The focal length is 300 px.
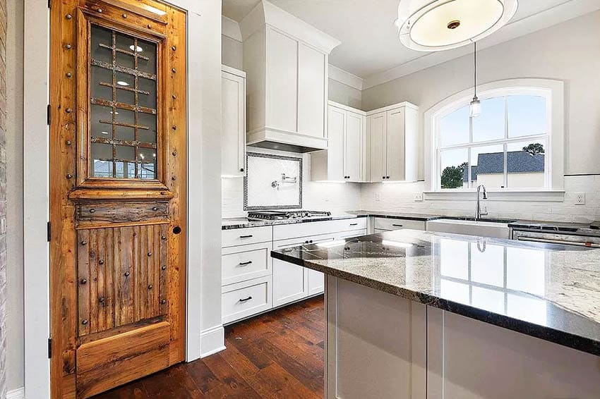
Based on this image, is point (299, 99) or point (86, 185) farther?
point (299, 99)

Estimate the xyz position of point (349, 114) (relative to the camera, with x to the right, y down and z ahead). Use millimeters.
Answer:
(709, -1230, 4305)

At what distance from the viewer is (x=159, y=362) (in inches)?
81.3

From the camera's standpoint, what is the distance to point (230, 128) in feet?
9.56

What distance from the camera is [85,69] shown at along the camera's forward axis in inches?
71.3

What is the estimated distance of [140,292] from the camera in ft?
6.57

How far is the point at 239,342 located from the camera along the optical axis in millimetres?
2447

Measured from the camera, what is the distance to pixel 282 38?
321 centimetres

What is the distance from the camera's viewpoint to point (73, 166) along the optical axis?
177 cm

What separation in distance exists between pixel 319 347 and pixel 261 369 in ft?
1.69

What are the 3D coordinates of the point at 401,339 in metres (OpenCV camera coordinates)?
(0.39, 0.54, 1.15)

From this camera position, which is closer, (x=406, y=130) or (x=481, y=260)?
(x=481, y=260)

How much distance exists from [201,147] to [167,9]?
3.21 feet

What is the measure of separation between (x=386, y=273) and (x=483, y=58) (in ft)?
12.6

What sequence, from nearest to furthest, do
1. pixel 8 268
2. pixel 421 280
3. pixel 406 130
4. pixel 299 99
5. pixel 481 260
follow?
pixel 421 280, pixel 481 260, pixel 8 268, pixel 299 99, pixel 406 130

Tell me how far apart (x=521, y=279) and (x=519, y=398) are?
0.35m

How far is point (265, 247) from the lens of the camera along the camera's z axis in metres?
2.92

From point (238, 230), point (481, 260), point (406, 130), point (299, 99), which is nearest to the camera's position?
point (481, 260)

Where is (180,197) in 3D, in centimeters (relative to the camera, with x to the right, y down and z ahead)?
(-87, -2, 216)

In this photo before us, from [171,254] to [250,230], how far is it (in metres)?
0.82

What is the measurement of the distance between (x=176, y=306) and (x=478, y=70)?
4.20m

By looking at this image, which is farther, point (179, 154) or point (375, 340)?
point (179, 154)

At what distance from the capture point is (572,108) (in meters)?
3.03
